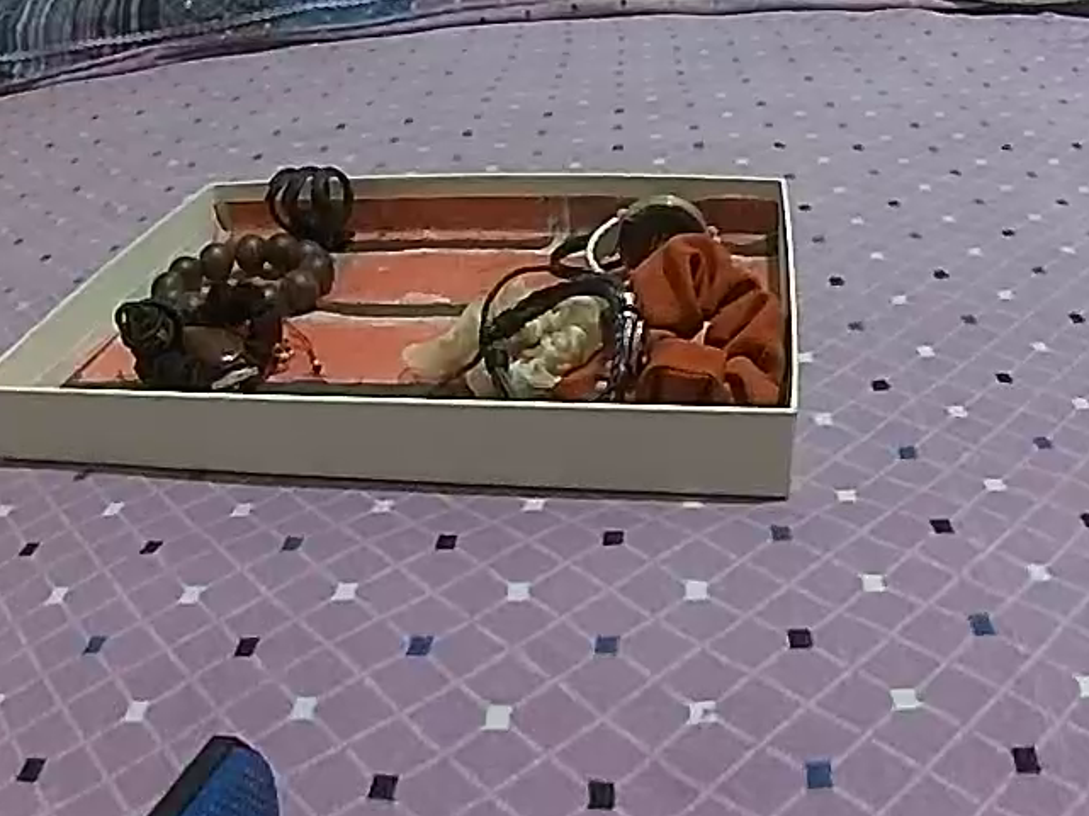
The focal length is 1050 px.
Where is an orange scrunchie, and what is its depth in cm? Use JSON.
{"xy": [712, 323], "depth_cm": 40.3}
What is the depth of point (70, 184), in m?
0.71
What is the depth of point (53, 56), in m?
1.08
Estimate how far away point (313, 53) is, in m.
1.05
